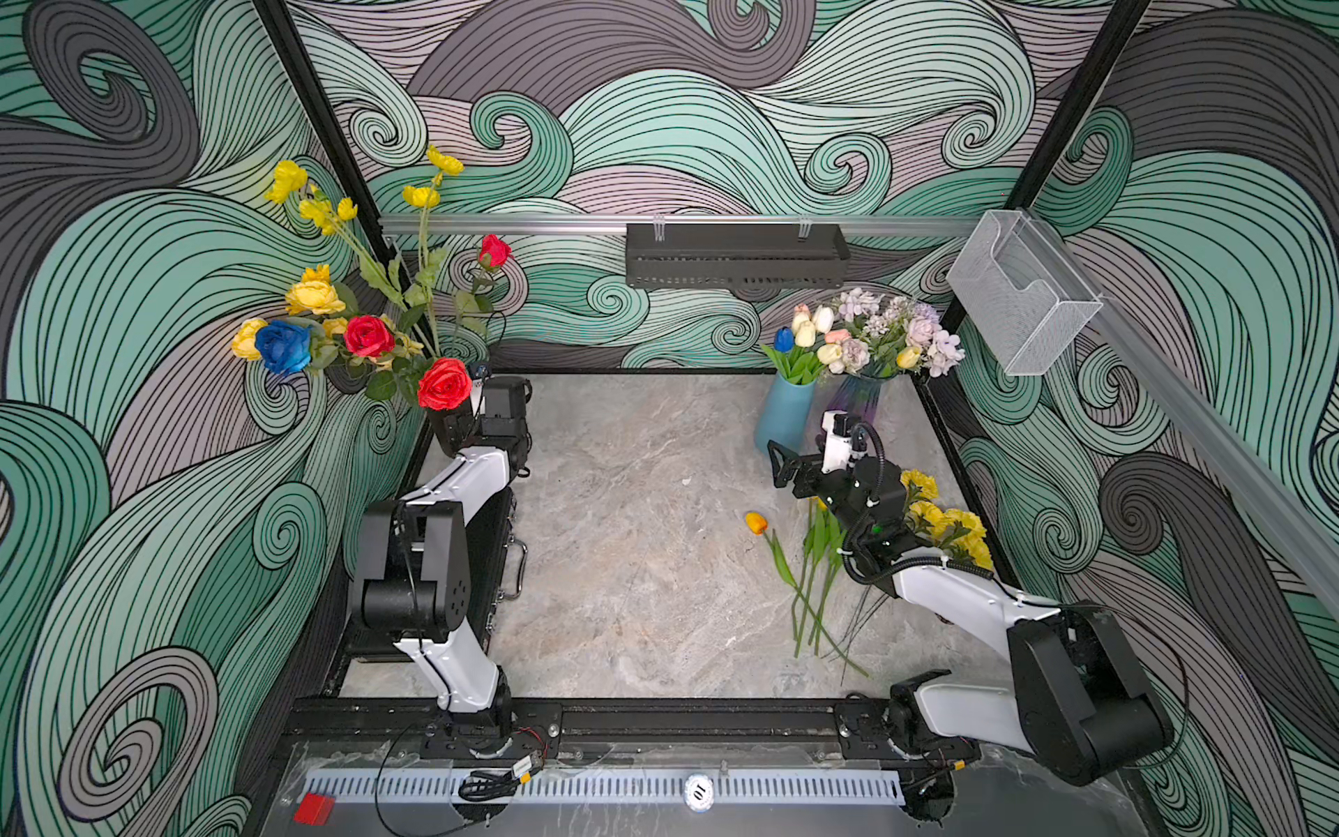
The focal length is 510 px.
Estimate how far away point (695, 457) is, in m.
1.083
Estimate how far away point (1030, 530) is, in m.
0.930
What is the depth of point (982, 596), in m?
0.513
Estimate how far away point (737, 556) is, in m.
0.932
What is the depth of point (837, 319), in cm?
95.7
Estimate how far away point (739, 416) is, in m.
1.154
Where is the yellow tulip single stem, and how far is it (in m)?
(817, 536), 0.942 m
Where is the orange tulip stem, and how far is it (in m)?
(756, 523), 0.951 m
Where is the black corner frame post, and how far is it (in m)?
(950, 322), 1.142 m
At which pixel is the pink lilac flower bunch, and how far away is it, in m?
(880, 333), 0.898 m
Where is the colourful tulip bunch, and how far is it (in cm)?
(810, 341), 86.0 cm
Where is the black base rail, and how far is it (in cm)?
(872, 736), 73.7 cm
